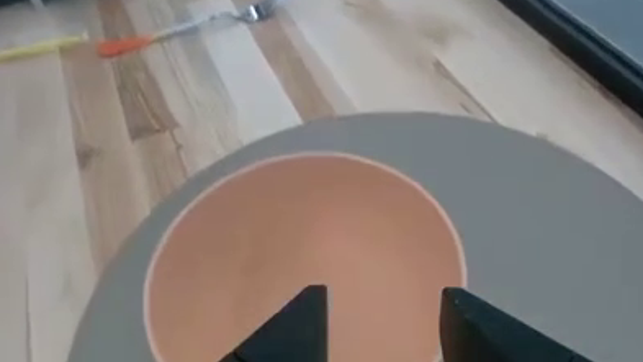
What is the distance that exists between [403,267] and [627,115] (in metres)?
0.238

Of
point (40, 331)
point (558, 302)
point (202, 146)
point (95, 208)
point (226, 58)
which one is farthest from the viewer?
point (226, 58)

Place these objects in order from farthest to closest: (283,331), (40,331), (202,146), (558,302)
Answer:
(202,146) → (40,331) → (558,302) → (283,331)

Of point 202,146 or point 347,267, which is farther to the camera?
point 202,146

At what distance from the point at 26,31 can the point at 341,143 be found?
37.7cm

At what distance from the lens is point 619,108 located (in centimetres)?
39.2

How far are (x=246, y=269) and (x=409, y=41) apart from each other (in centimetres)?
28.0

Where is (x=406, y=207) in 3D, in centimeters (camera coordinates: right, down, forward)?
(4.2, 1.3, 26.3)

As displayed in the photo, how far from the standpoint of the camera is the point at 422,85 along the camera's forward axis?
43.5 centimetres

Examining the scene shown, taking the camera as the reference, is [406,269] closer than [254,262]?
Yes

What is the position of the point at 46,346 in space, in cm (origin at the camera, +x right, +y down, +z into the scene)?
(-16.4, 9.8, 31.1)

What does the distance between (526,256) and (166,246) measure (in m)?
0.207

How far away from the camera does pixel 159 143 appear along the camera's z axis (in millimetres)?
423

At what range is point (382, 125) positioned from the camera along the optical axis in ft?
1.328

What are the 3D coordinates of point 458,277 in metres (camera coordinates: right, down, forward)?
(0.060, 0.042, 0.227)

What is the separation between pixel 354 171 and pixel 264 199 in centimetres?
5.2

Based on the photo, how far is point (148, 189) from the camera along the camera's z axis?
39.1cm

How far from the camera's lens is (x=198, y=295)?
0.872ft

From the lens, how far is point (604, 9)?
5.599ft

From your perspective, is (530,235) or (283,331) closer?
(283,331)

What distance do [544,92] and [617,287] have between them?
0.580 feet

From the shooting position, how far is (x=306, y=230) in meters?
0.301

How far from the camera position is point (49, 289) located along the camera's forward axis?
34.0cm
